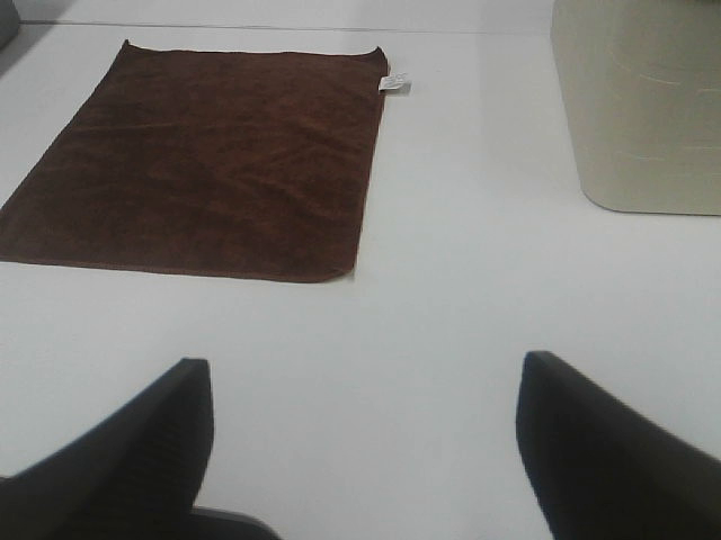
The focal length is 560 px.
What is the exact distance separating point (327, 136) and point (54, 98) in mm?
333

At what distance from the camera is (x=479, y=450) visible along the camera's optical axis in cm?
36.2

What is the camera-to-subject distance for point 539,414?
0.108 metres

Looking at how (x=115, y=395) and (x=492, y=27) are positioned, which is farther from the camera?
(x=492, y=27)

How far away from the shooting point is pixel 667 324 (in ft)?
1.361

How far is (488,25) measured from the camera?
0.718m

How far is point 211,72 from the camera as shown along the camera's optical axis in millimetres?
667

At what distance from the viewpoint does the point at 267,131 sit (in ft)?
1.925

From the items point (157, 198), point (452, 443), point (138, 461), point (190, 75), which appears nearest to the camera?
point (138, 461)

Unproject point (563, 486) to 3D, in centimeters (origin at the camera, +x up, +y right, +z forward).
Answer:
(-4.1, 3.6, 10.0)

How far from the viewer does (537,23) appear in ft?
2.346

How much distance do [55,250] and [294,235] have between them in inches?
8.24

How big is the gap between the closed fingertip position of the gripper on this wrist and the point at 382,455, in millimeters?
264

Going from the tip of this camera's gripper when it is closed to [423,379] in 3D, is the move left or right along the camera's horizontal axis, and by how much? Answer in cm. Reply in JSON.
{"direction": "right", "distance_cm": 4.4}

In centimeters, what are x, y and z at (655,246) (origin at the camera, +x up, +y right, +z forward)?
(0.3, 24.0, 46.4)

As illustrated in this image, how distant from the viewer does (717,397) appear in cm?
37.6

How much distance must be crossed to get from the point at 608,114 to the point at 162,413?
430 mm

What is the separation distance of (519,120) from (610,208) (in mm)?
145

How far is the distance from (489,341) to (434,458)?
9.7 centimetres

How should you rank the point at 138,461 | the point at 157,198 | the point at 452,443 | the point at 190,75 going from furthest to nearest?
the point at 190,75 > the point at 157,198 > the point at 452,443 > the point at 138,461

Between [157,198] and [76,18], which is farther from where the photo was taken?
[76,18]

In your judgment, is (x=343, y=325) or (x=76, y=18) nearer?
(x=343, y=325)

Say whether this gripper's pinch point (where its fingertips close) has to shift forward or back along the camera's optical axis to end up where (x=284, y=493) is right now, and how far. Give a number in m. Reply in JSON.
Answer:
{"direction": "forward", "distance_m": 0.232}

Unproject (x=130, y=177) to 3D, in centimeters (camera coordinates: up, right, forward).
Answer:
(7.1, -22.3, 54.8)

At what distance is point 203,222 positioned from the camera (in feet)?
1.659

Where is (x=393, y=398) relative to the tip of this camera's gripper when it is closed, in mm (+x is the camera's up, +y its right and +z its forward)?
(-71, 22, 268)

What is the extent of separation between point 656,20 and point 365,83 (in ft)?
1.110
